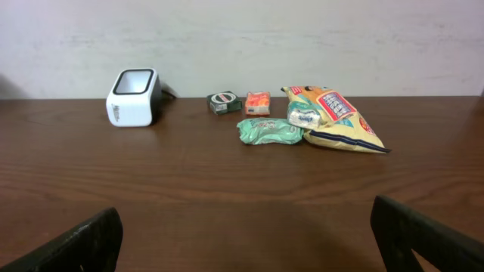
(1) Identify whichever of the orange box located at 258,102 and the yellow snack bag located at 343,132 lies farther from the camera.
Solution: I'd go with the orange box.
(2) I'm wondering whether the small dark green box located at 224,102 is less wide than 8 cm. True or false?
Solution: true
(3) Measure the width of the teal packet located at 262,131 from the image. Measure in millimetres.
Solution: Maybe 43 mm.
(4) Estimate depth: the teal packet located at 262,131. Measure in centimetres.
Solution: 41.4 cm from the camera.
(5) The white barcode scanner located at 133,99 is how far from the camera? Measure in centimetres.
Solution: Close to 46.6 cm.
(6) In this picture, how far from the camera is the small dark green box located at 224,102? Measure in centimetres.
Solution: Close to 52.0 cm.
